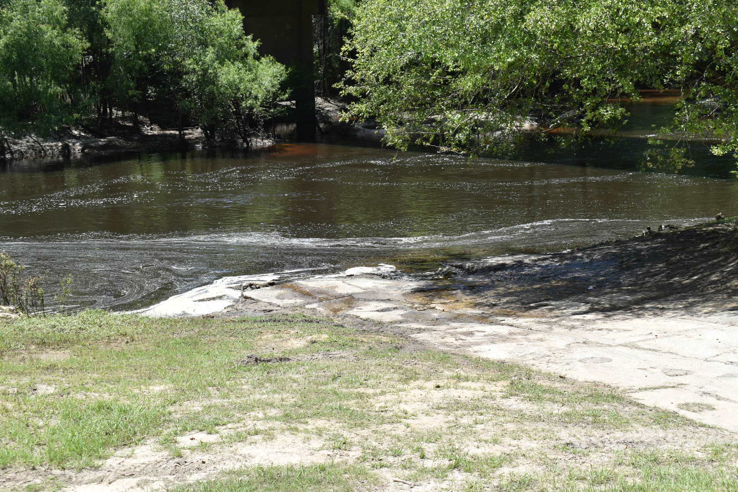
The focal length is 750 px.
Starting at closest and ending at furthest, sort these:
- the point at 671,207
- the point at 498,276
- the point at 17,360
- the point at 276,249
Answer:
the point at 17,360, the point at 498,276, the point at 276,249, the point at 671,207

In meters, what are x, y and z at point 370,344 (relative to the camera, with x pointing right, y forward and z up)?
(0.01, 9.03, -1.18)

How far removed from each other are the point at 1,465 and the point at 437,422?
317 centimetres

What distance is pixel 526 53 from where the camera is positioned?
1118cm

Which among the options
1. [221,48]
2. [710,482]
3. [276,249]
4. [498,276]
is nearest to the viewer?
[710,482]

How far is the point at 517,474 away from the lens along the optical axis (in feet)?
16.3

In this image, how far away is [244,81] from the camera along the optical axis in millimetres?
38656

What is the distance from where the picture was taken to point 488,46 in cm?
1165

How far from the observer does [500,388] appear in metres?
6.97

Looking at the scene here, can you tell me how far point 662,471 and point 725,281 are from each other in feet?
22.8

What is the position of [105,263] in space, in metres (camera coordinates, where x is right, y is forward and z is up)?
(-5.92, 16.92, -0.38)

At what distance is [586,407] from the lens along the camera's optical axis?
20.9 ft

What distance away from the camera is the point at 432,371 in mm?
7578

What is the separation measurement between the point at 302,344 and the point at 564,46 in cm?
577

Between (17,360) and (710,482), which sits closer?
(710,482)

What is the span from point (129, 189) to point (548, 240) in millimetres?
16471

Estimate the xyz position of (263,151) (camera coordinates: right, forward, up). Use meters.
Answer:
(-5.51, 39.41, 4.91)

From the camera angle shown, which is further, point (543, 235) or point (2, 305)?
point (543, 235)

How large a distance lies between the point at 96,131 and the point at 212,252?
25.8m

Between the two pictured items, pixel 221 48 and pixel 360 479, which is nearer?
pixel 360 479

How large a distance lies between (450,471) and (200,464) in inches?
67.4

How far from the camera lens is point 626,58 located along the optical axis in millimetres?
11000

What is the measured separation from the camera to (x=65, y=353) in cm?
823
